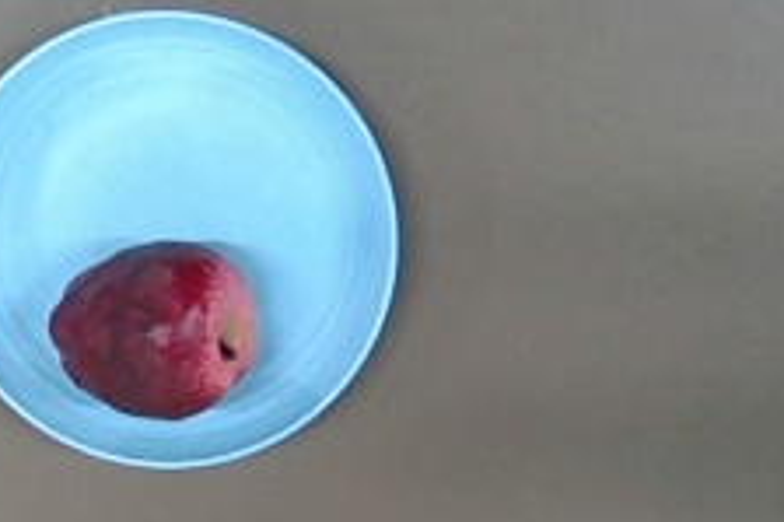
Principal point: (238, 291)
Input: Relative to the camera, where is the dark red apple? Axes are x forward, y left, z up; units are inches.
Output: (21.8, 1.4, -0.6)
